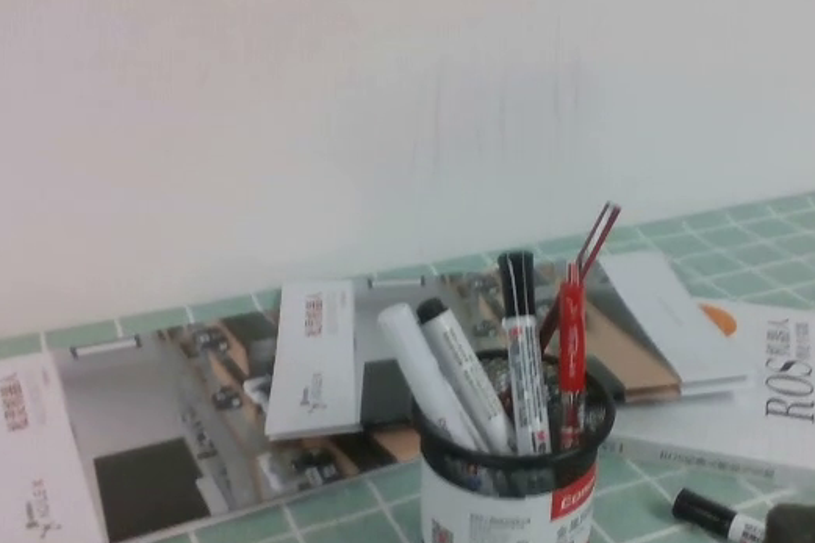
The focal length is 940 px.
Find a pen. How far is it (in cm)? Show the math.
Pixel: (515, 265)
Edges: (513, 252), (533, 453)
Apparent size = √((533 − 513)² + (453 − 252)²) = 202 px
Real size ≈ 8.9 cm
Distance from the camera = focal length × real size / apparent size = 940 × 8.9 / 202 = 41.4 cm
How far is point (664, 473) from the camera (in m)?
0.549
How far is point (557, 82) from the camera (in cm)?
72.1
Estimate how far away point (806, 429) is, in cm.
55.8
